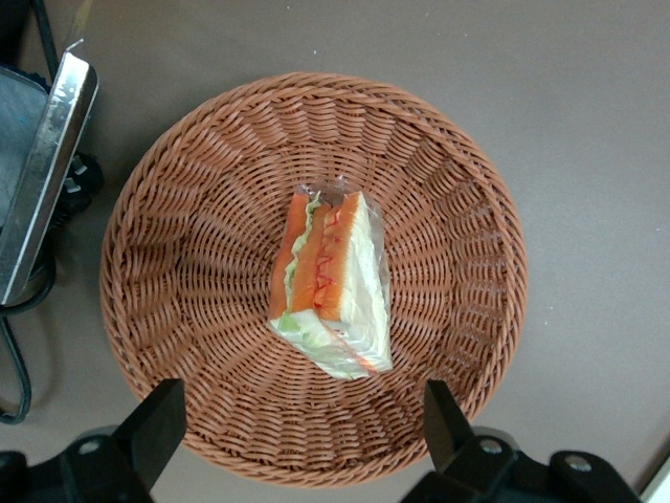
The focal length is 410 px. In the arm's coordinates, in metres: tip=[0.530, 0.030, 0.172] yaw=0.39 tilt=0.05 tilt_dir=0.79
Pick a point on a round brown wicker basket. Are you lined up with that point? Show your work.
Round brown wicker basket: at (196, 227)
Going straight down, the gripper lands at: (309, 342)
Error right in the picture ≈ -0.086 m
Error up in the picture ≈ 0.054 m
Picture right, in the arm's axes = (cos(yaw), sin(yaw)) = (cos(0.39), sin(0.39)) = (0.925, 0.380)
Picture up, in the arm's axes = (-sin(yaw), cos(yaw)) = (-0.380, 0.925)
Move = error right × picture right + error up × picture up = -0.086 × (0.925, 0.380) + 0.054 × (-0.380, 0.925) = (-0.100, 0.017) m
New position = tip + move = (0.530, 0.030) + (-0.100, 0.017) = (0.430, 0.047) m
Length of the move = √((-0.100)² + 0.017²) = 0.101 m
Lined up (within 0.02 m)? 0.101 ≥ 0.02, so no
